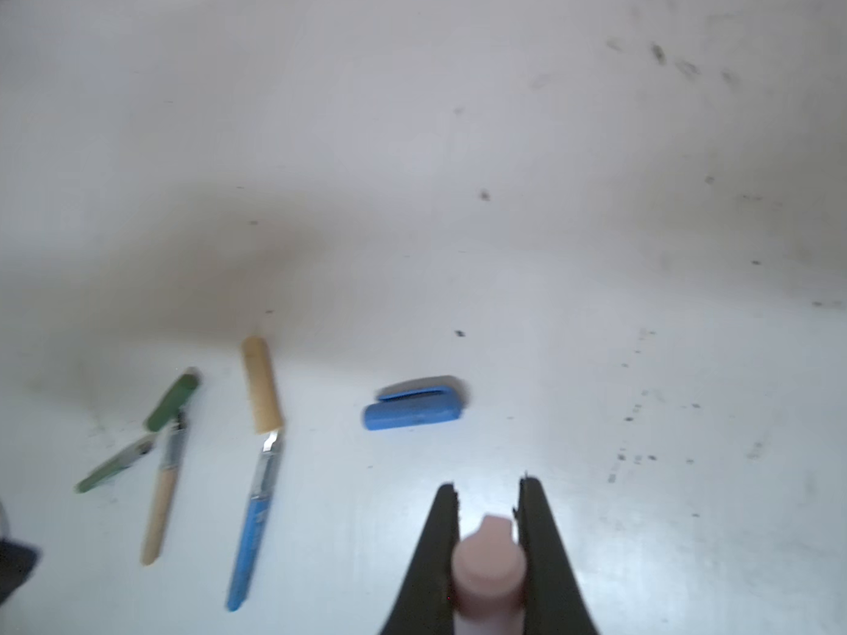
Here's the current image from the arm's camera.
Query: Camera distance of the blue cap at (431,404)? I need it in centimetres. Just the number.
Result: 20.6
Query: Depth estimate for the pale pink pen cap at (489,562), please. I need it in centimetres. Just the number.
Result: 6.9
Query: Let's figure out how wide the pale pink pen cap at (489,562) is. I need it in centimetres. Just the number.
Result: 1.3
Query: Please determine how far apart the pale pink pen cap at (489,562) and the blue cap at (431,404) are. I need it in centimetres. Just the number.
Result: 14.0
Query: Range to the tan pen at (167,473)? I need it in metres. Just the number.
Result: 0.303
